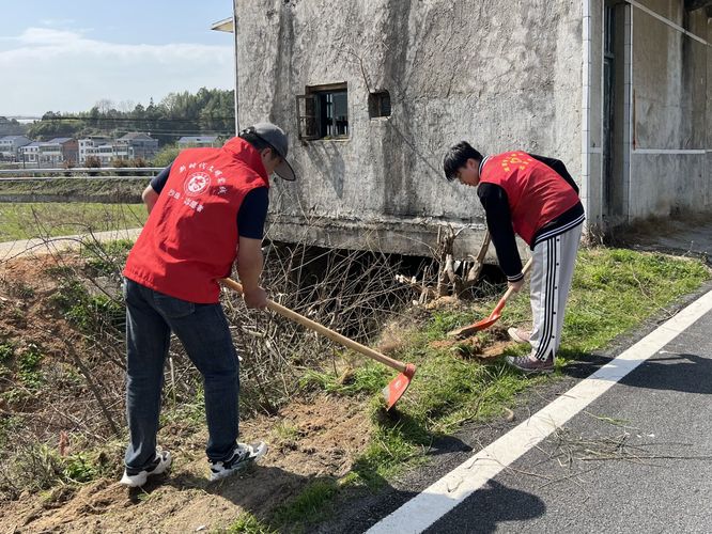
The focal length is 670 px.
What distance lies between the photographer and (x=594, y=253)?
8.65m

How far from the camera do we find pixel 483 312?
6.32 meters

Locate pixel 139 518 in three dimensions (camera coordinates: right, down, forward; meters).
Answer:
(-1.01, 1.18, 3.14)

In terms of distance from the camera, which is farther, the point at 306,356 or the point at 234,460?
the point at 306,356

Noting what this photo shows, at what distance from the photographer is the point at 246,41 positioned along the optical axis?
12.8 meters

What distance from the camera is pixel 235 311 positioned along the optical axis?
5.74m

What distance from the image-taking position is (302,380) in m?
4.87

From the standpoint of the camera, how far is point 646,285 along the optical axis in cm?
741

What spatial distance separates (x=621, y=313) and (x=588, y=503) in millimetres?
3584

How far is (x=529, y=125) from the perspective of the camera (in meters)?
9.29

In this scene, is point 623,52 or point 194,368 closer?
point 194,368

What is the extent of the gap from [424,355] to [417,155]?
5.90m

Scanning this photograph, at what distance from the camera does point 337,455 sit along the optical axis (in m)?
3.62

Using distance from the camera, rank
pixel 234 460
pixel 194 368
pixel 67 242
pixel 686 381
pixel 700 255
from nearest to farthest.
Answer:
pixel 234 460
pixel 686 381
pixel 194 368
pixel 700 255
pixel 67 242

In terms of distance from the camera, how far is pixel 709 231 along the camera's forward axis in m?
11.6

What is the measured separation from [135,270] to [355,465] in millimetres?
1490

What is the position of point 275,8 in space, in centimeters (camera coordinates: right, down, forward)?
(-147, -473, 1224)

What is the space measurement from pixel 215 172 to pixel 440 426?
1.95 metres

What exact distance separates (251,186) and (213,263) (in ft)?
1.35

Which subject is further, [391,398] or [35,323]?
[35,323]

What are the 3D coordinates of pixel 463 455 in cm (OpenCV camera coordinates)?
(57, 101, 358)

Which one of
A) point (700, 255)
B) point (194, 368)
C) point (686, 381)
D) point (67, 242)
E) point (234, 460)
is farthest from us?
point (67, 242)

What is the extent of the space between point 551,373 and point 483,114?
19.1 feet
